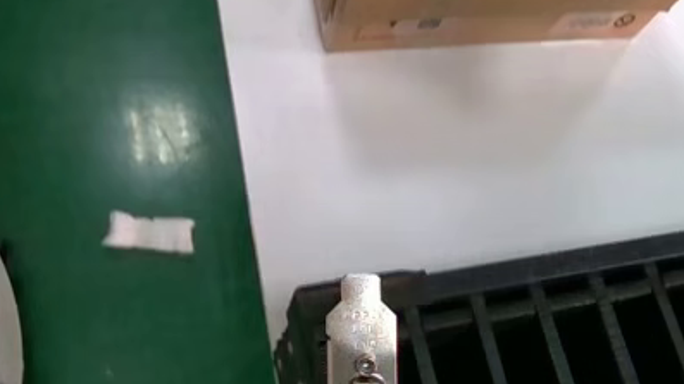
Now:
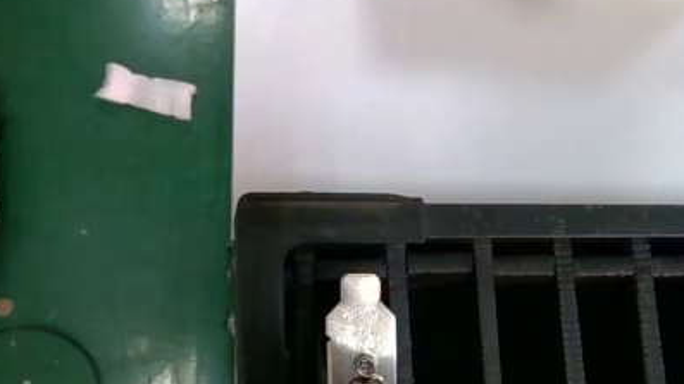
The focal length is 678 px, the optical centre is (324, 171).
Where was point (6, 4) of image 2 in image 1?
[10, 175]
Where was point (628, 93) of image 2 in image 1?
[568, 163]
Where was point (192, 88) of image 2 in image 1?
[190, 223]
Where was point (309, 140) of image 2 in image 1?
[319, 246]
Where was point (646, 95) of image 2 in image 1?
[583, 162]
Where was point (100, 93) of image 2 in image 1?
[107, 241]
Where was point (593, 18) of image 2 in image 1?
[527, 108]
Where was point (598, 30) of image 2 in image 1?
[533, 117]
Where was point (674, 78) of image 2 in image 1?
[602, 145]
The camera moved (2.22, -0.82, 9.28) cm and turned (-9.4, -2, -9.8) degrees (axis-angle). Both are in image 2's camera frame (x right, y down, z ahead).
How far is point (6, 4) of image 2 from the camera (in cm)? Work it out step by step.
In image 1: (10, 175)
Lens distortion: small
Corrected for the turn = (10, 175) rotated by (9.4, 2, 9.8) degrees = (46, 12)
Shift in x = 46 − 6 = 40 px
Pixels from centre = 46 − 324 = -278 px
Depth = (focal length × move right − pixels from centre × move ahead) / shift = (678 × 2.22 − (-278) × 9.28) / 40 = (1505.16 − (-2579.84)) / 40 = 4085 / 40 = 102.1 cm
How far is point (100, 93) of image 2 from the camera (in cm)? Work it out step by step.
In image 1: (107, 241)
Lens distortion: small
Corrected for the turn = (107, 241) rotated by (9.4, 2, 9.8) degrees = (133, 94)
Shift in x = 133 − 100 = 33 px
Pixels from centre = 133 − 324 = -191 px
Depth = (focal length × move right − pixels from centre × move ahead) / shift = (678 × 2.22 − (-191) × 9.28) / 33 = (1505.16 − (-1772.48)) / 33 = 3277.64 / 33 = 99.3 cm
